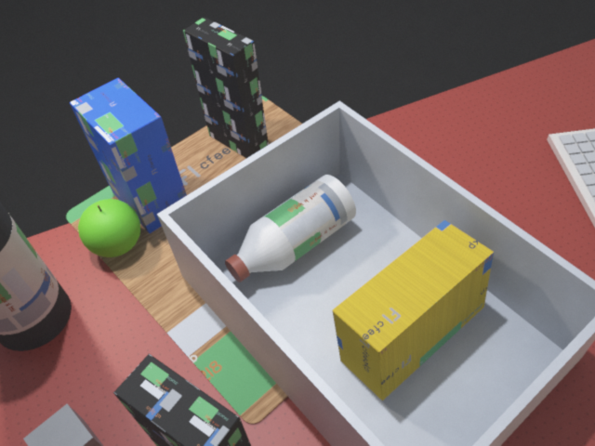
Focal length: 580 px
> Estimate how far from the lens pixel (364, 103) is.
~181.9 centimetres.
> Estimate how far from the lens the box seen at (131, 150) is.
~65.2 centimetres.
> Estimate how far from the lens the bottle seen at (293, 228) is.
~66.5 centimetres.
